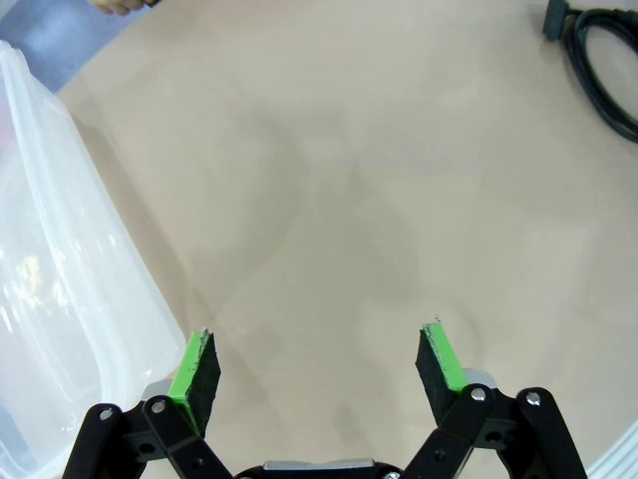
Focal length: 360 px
**Give the depth of the spot at pixel x=601, y=48 relative to the camera. I need it in cm.**
23.5 centimetres.

**What's the straight distance from the spot at pixel x=175, y=69 over to the spot at pixel x=52, y=68? I need it in cm.**
That's roughly 194.9 centimetres.

**What is the depth value of the spot at pixel x=52, y=68? I need it in cm.**
The camera is 143.0 centimetres from the spot at pixel x=52, y=68.

